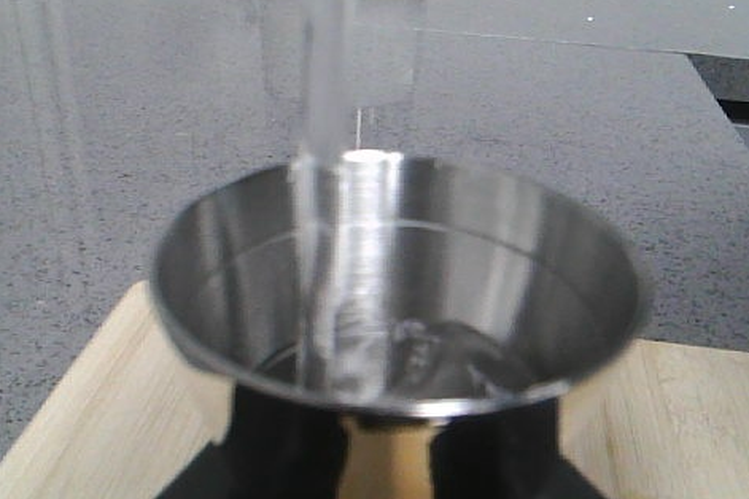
What distance is the wooden board near (x=729, y=455) from the robot's fingertips? Use millimeters. Just the number.
176
What's the sideways correction so the jaws line up with the steel jigger near (x=403, y=285)? Use millimeters. Just the number. Use signs: + is right.
3
Vertical offset of the steel jigger near (x=403, y=285) w.r.t. gripper axis, tool frame. Use millimeters. Just the number. Count up as positive.
30
